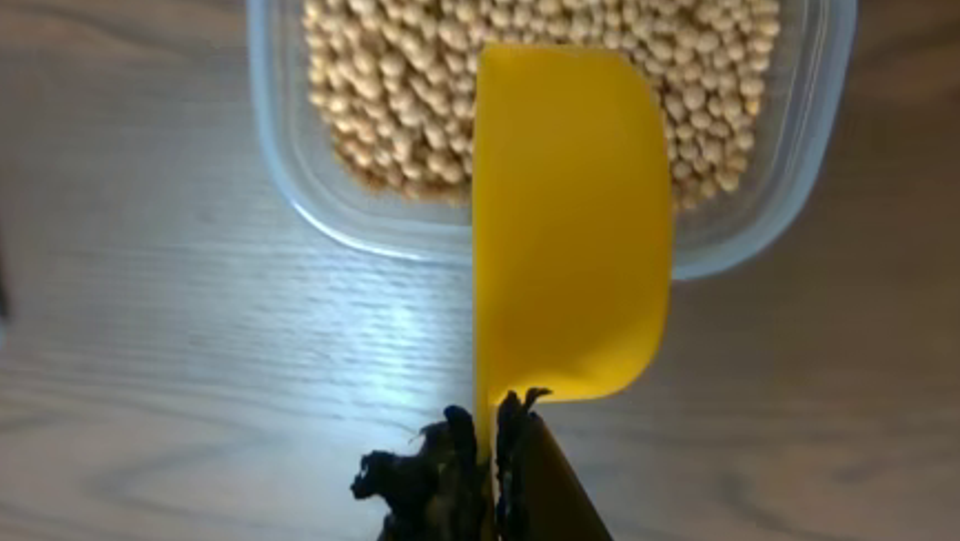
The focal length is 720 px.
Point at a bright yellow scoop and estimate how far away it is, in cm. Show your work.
Position in the image: (573, 220)
Endpoints: (475, 243), (670, 243)
Size in the image = 670 - 475 = 195 px
True size ≈ 3.0 cm
Depth = focal length × true size / size in the image = 720 × 3.0 / 195 = 11.1 cm
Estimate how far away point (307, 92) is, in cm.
21.7
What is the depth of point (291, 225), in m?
0.299
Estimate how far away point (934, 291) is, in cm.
28.9
